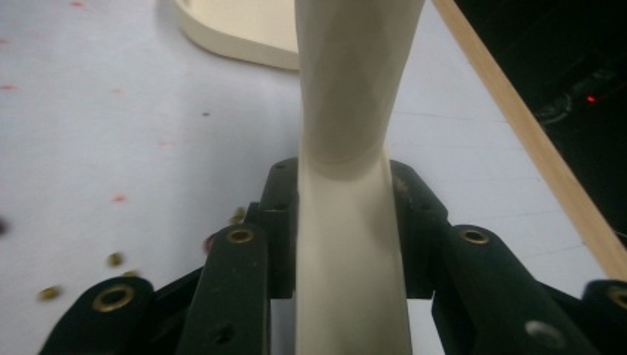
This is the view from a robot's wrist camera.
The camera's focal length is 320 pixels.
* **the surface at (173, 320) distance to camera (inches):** 2.5
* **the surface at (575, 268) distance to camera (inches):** 9.0
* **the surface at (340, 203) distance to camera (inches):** 3.5
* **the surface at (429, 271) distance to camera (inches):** 3.1
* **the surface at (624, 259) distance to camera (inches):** 11.3
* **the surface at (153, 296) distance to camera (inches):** 2.4
